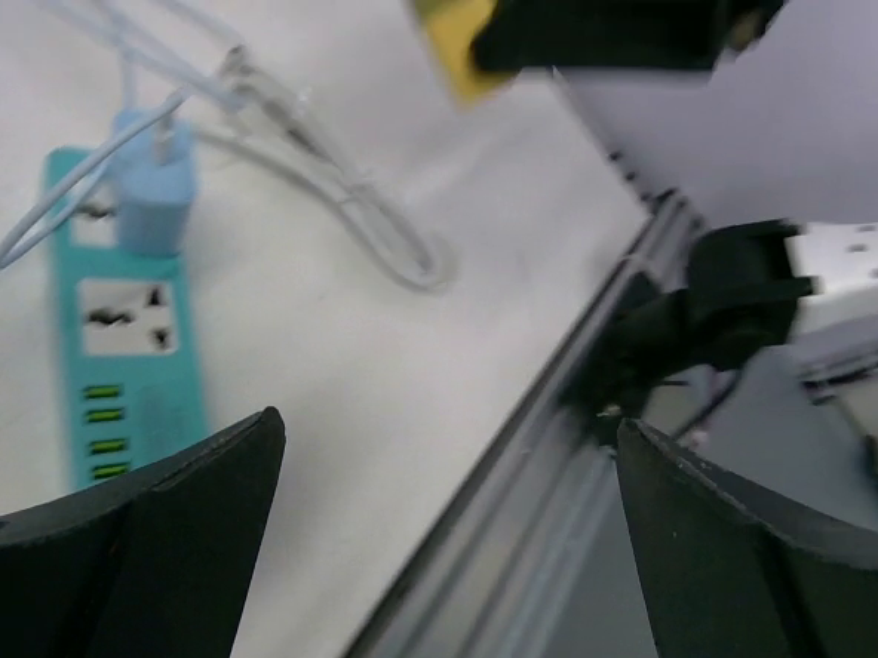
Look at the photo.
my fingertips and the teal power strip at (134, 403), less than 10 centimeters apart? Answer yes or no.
No.
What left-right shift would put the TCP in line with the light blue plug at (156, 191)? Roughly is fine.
That's 12 centimeters to the left.
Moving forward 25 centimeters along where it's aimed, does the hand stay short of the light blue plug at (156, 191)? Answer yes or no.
No.
